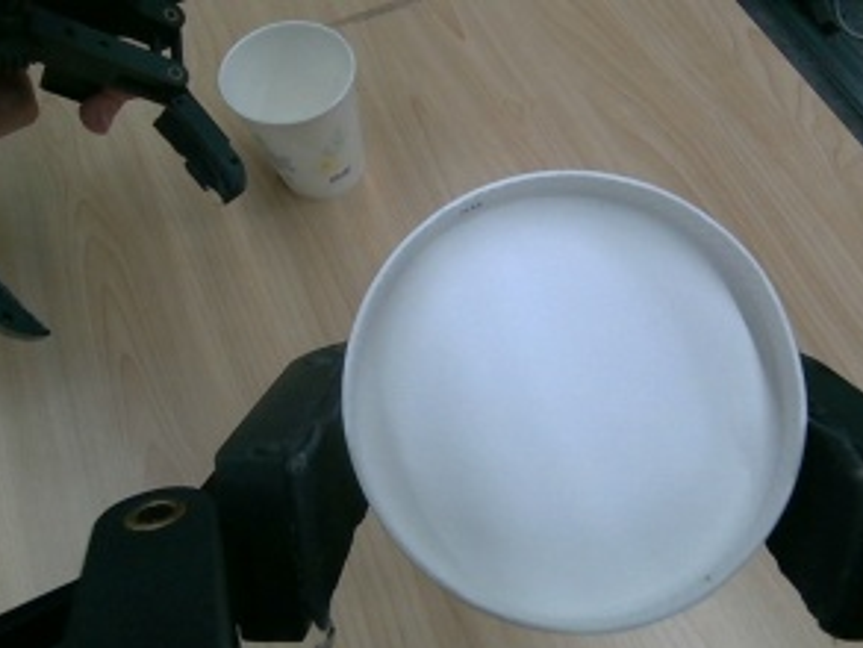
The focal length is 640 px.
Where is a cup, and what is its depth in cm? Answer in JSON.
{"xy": [287, 66], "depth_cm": 36.7}
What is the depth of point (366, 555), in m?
0.323
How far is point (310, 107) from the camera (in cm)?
39.4
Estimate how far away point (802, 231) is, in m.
0.394
